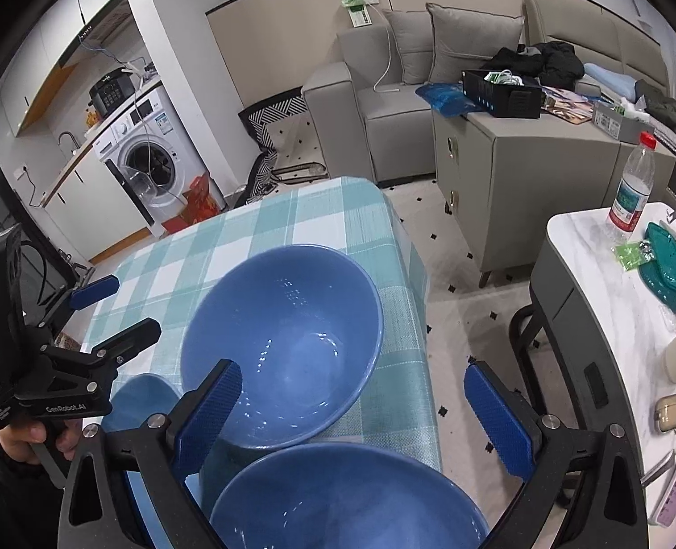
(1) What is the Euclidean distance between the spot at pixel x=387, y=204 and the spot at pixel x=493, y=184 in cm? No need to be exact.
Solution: roughly 24 centimetres
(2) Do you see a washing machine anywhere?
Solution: yep
